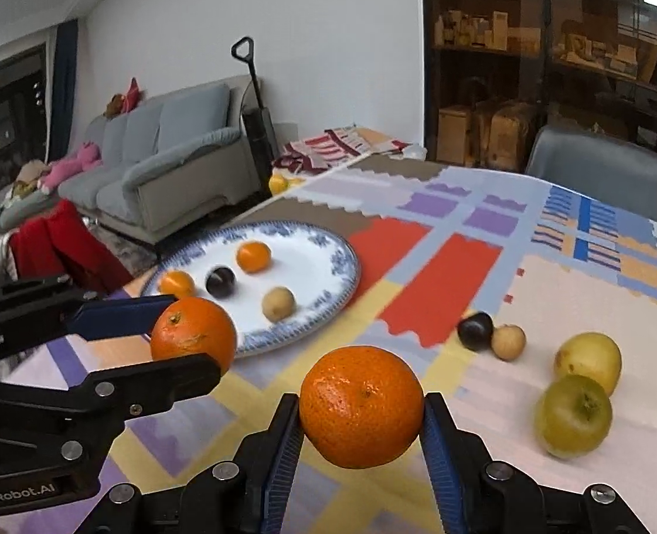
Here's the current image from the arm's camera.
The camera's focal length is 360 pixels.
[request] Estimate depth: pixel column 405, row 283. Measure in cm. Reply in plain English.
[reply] The distance from the camera to pixel column 405, row 283 is 32.6 centimeters.
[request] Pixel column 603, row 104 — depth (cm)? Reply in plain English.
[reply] From the lens, pixel column 603, row 104 is about 85.6 centimeters away.
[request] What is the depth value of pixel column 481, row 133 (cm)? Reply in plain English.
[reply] Measured from the camera, pixel column 481, row 133 is 120.3 centimeters away.
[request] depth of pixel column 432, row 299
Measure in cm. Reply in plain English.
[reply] The camera sees pixel column 432, row 299 at a depth of 30.3 centimeters.
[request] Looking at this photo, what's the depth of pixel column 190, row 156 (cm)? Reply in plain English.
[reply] Pixel column 190, row 156 has a depth from the camera of 177.4 centimeters.
